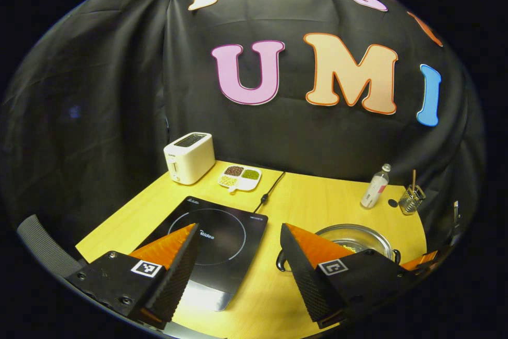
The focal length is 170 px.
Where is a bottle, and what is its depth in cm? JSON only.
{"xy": [381, 178], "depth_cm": 37.0}
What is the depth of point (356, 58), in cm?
34.8
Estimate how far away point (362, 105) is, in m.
0.416
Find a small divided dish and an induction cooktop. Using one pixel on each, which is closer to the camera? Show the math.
Small divided dish: pixel (240, 177), depth ≈ 60.8 cm
Induction cooktop: pixel (230, 227), depth ≈ 35.8 cm
Comparison: 35.8 < 60.8
Answer: induction cooktop
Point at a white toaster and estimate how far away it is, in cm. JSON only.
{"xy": [189, 151], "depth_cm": 53.2}
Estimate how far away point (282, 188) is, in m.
0.568
